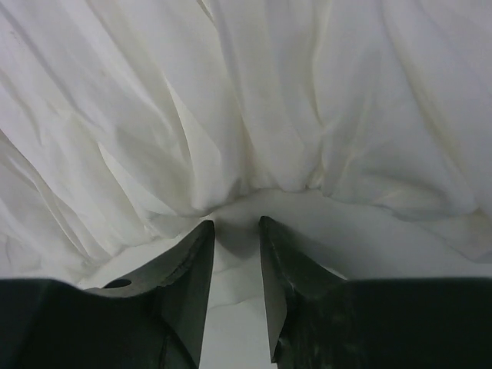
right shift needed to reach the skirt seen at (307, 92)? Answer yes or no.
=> Yes.
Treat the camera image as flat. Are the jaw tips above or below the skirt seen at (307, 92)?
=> Below.
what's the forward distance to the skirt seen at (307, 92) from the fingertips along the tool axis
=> Around 2.8 cm.
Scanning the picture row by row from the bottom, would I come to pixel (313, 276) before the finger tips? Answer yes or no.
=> Yes.
